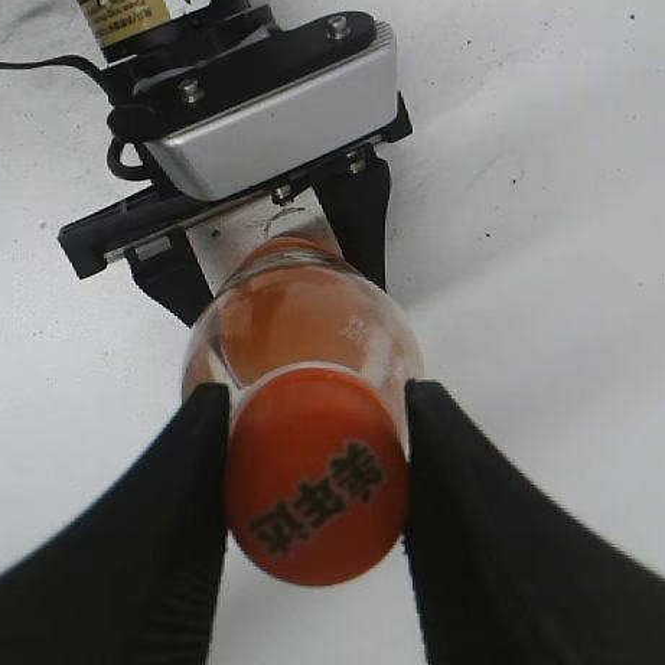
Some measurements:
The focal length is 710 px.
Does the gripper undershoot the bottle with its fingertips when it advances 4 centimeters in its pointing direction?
No
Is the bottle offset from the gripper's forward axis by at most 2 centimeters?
Yes
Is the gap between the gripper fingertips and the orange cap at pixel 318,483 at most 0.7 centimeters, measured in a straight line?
No
